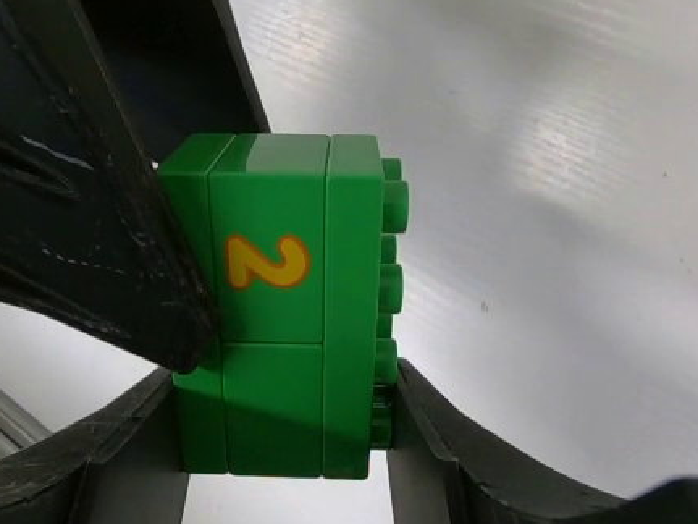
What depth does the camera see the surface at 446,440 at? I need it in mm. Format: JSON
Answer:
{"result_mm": 92}
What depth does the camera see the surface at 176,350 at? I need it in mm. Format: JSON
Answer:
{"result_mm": 110}
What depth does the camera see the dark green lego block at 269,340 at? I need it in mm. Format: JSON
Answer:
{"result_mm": 115}
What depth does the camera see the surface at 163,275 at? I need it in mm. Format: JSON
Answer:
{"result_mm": 103}
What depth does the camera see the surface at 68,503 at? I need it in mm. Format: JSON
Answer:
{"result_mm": 70}
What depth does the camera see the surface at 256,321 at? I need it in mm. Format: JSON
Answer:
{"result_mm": 114}
